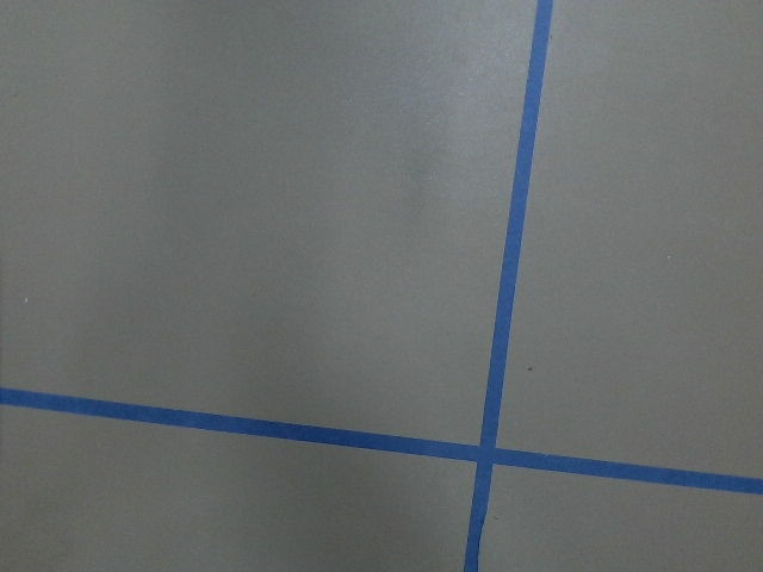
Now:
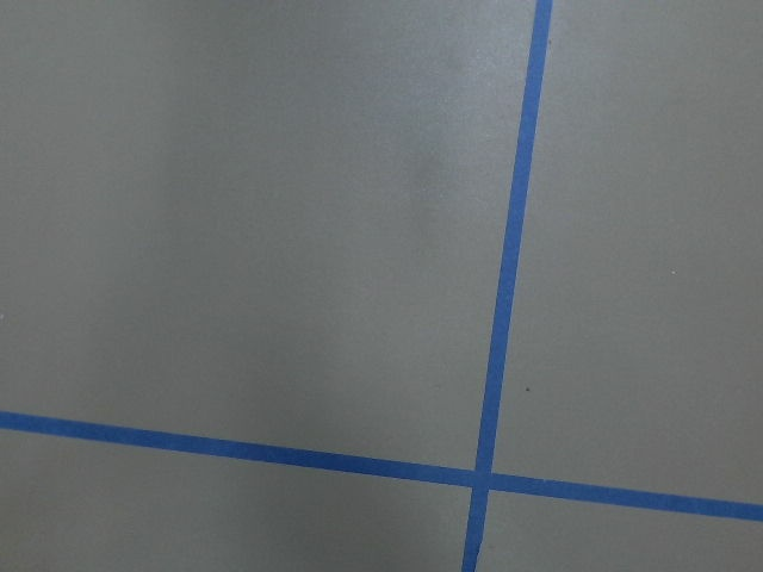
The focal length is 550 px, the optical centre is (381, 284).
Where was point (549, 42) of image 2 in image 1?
[550, 36]
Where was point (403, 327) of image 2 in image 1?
[411, 309]
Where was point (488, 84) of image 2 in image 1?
[491, 76]
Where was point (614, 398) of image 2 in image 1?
[612, 377]
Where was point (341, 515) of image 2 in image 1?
[352, 488]
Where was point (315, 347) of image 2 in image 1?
[327, 328]
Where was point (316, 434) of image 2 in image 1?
[328, 411]
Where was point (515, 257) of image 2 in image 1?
[518, 243]
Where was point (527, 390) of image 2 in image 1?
[529, 369]
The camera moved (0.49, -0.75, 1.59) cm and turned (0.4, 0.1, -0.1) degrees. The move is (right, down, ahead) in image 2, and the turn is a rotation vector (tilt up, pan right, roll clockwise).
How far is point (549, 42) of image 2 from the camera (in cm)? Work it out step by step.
Same point in image 1: (550, 36)
Lens distortion: small
With the camera's turn undone = (550, 36) rotated by (-0.4, -0.1, 0.1) degrees = (549, 41)
Shift in y = 41 - 42 = -1 px, too small to triangulate
Depth ≈ 33.8 cm
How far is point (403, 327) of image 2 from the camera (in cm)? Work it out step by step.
Same point in image 1: (411, 309)
Lens distortion: small
With the camera's turn undone = (411, 309) rotated by (-0.4, -0.1, 0.1) degrees = (410, 313)
Shift in y = 313 - 327 = -14 px
Pixels from centre = 313 - 284 = 29 px
Depth = (focal length · move down - pixels from centre · move ahead) / shift = (550 · (-0.75) - 29 · 1.59) / (-14) = (-412.5 - 46.11) / (-14) = -458.61 / (-14) = 32.8 cm
